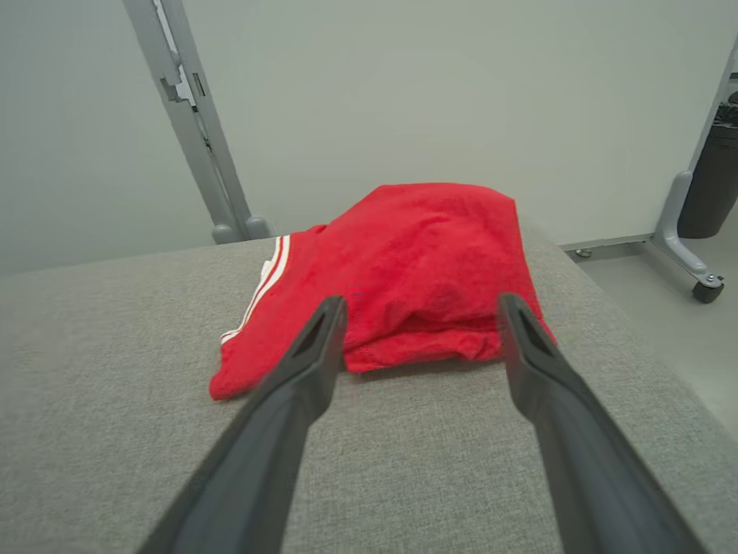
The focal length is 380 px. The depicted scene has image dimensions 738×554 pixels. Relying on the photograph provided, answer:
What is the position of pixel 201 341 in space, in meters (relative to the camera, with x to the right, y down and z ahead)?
(-0.119, 0.045, 0.281)

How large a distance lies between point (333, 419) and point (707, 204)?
4.374ft

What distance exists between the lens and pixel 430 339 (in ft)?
0.780

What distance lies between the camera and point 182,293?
32.8 cm

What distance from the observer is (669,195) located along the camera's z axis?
0.860 meters

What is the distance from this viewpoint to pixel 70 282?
36.8 centimetres

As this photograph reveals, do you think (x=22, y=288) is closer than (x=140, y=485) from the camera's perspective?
No

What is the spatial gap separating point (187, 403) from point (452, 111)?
595mm

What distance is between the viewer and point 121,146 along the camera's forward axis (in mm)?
650

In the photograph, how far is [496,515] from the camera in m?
0.173

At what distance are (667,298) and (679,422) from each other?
0.862 meters

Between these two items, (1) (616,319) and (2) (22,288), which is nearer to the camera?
(1) (616,319)

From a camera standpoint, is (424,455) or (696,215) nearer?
(424,455)

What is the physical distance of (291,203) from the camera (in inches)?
28.63

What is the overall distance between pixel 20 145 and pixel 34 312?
0.461 meters

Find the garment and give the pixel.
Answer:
[408,270]

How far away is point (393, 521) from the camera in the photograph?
0.180 meters

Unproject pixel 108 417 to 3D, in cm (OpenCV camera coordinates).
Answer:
(-15.7, 8.5, 24.1)

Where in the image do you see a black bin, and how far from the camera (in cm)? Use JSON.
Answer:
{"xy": [723, 168], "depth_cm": 95.0}
